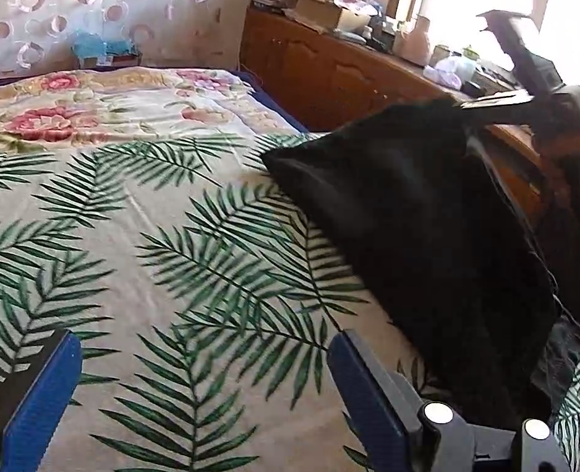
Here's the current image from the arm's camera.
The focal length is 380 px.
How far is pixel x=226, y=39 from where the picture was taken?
Depth: 1.994 m.
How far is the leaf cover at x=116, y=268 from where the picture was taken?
Depth: 0.229 m.
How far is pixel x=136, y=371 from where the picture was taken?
Depth: 0.181 m.
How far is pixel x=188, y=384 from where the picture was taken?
Depth: 0.186 m.
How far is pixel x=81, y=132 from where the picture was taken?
Depth: 0.835 m.
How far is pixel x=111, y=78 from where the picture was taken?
Depth: 1.137 m.
